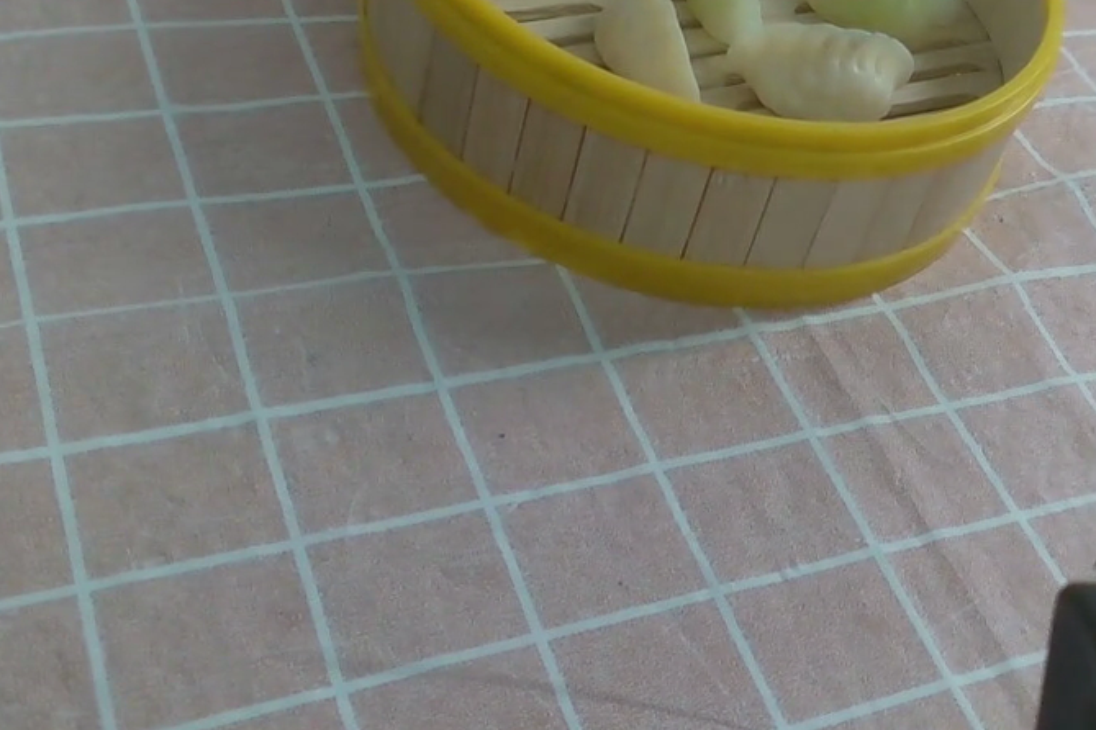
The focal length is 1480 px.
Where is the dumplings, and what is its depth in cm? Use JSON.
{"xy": [821, 71], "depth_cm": 44.2}
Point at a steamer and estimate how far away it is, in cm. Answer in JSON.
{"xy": [677, 189], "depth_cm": 40.1}
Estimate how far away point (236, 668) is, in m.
0.329
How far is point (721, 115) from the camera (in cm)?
38.6
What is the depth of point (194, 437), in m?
0.368
